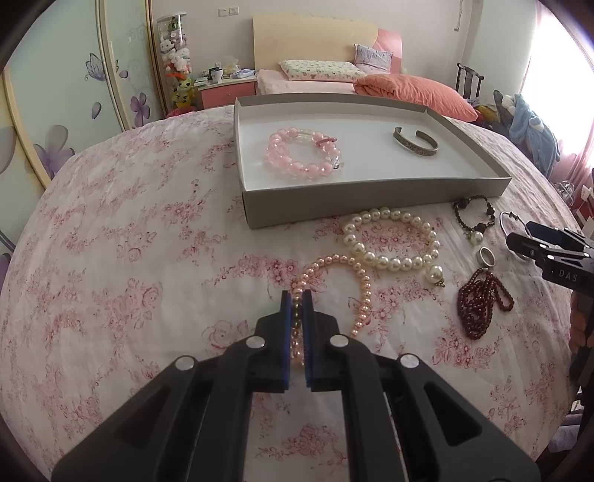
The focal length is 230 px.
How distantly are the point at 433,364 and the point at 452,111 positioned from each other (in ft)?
4.775

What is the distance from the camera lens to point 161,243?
15.1 cm

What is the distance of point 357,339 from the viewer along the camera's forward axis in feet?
0.383

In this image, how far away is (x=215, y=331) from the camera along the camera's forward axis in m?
0.116

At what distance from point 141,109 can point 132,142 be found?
58.44 inches

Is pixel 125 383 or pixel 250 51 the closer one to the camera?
pixel 125 383

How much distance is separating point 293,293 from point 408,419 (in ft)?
0.321

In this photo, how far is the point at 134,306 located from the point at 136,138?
0.960 ft

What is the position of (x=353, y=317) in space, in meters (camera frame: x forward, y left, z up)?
(0.125, -0.034, -0.044)

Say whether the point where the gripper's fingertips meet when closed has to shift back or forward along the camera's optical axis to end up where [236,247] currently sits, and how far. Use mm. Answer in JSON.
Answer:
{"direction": "forward", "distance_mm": 21}

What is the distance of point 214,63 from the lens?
56.91 inches

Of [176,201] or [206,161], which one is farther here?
[206,161]

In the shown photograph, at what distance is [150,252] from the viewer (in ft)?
0.476

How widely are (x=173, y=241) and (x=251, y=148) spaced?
129 mm

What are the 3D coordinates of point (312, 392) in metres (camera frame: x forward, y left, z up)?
(0.099, -0.009, -0.078)

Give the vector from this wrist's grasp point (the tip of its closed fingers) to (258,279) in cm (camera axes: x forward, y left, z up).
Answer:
(0.8, 2.2, 1.2)

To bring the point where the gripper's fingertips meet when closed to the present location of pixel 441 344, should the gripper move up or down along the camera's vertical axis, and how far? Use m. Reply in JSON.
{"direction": "down", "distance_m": 0.030}

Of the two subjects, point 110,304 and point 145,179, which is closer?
point 110,304

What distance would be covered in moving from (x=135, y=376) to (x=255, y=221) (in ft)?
0.429

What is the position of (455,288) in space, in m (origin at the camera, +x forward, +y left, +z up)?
(0.136, -0.118, -0.034)

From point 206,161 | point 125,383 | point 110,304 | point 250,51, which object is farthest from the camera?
point 250,51

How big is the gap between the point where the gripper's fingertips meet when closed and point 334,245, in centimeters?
4.9

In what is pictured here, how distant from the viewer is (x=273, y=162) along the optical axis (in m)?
0.200

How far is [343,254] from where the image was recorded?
152mm

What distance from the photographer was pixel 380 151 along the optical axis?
0.235 meters

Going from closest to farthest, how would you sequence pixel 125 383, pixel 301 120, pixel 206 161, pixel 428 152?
pixel 125 383, pixel 206 161, pixel 428 152, pixel 301 120

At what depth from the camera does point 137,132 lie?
281 mm
